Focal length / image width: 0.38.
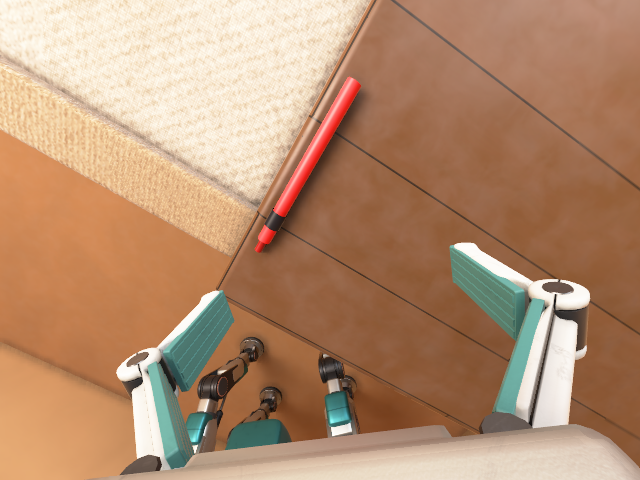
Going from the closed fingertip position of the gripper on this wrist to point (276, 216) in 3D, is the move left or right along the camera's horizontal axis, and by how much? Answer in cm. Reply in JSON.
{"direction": "left", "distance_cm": 6.5}

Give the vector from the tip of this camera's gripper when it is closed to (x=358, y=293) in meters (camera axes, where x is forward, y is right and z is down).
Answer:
(0.218, 0.047, 0.050)

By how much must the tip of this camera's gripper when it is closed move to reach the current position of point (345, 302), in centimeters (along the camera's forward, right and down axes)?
(22.4, 2.9, 6.4)

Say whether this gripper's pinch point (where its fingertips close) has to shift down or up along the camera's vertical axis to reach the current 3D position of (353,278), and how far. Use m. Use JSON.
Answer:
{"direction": "down", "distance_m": 0.026}

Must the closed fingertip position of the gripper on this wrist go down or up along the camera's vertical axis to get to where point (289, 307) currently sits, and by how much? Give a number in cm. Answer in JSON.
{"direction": "down", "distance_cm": 7.3}

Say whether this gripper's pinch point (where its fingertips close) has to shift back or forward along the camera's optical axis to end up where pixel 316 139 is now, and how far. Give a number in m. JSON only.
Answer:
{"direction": "forward", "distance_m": 0.138}

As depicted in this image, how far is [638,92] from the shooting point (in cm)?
29.4

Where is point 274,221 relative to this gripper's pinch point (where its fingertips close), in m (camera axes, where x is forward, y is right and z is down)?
(0.168, -0.068, -0.053)

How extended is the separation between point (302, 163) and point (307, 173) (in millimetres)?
13

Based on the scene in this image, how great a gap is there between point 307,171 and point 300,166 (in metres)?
0.010

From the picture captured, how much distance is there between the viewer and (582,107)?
30.1 centimetres

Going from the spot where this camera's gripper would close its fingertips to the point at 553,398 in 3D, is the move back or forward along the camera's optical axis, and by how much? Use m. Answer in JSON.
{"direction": "back", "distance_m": 0.102}

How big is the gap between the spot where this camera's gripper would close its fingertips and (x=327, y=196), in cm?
19.5

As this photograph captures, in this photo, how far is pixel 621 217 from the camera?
13.29 inches

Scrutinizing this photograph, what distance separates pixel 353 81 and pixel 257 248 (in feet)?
0.758

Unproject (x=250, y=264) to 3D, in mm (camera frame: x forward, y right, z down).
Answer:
(380, -100, 35)

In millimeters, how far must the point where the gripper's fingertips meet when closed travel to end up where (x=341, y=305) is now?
237

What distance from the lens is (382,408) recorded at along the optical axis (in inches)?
45.04

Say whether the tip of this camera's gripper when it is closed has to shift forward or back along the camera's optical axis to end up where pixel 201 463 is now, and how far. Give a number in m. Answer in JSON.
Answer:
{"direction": "back", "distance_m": 0.116}

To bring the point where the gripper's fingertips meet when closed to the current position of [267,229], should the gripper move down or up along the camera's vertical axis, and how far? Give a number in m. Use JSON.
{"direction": "up", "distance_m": 0.043}
